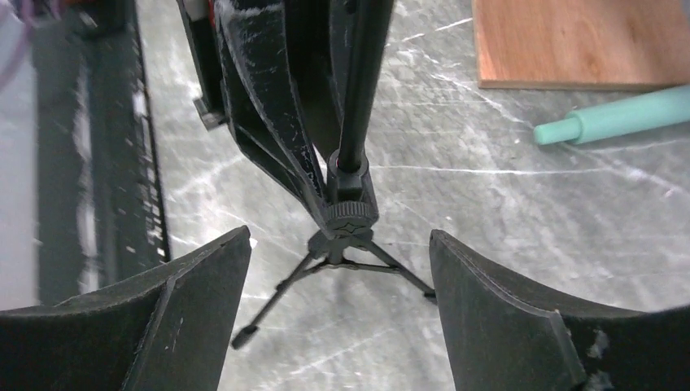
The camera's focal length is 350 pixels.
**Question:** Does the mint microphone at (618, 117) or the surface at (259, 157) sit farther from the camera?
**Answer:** Farther: the mint microphone at (618, 117)

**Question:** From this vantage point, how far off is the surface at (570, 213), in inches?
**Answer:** Its depth is about 12.5 in.

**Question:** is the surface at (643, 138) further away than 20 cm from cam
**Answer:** Yes

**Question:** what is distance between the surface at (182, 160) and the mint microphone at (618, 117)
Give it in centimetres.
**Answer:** 42.1 cm

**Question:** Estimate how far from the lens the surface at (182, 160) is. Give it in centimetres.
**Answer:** Somewhere near 36.0 cm.

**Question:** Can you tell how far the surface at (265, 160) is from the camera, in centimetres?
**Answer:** It's roughly 20.0 cm from the lens.

